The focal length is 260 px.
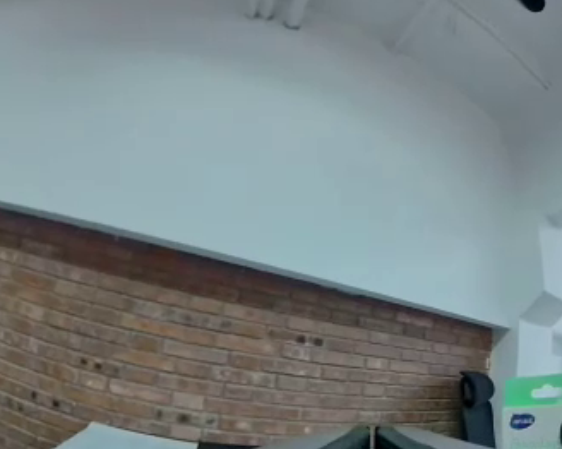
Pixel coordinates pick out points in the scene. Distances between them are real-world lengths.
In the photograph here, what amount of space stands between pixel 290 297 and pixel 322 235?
0.275 metres

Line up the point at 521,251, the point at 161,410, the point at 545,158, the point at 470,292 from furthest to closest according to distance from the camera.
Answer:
1. the point at 545,158
2. the point at 521,251
3. the point at 470,292
4. the point at 161,410

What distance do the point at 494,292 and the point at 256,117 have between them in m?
1.462

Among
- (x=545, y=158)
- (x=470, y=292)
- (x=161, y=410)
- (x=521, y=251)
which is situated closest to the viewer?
(x=161, y=410)

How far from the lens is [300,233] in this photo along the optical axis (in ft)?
3.174

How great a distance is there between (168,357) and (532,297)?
1.742 m

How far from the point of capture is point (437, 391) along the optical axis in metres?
0.907

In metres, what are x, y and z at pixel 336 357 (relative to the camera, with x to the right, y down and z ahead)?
(0.202, 0.528, 0.929)

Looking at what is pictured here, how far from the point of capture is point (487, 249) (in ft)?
3.751

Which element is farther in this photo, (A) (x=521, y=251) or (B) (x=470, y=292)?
(A) (x=521, y=251)

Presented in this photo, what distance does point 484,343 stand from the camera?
41.43 inches

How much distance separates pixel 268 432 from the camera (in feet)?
2.549

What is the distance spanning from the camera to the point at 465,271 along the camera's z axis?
41.33 inches

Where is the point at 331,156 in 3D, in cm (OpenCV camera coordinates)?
(20.5, -29.6, 113.3)

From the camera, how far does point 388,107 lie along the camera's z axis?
1.361 meters

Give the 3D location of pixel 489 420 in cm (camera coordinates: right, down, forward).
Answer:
(97.3, 93.3, 72.8)

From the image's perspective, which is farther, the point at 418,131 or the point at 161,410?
the point at 418,131

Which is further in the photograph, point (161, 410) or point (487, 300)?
point (487, 300)

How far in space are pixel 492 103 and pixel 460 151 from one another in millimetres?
884

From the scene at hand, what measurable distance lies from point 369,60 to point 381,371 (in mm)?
1758

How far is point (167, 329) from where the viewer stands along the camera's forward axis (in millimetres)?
895

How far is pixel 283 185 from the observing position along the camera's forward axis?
3.385 ft

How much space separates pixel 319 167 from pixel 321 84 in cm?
51.0
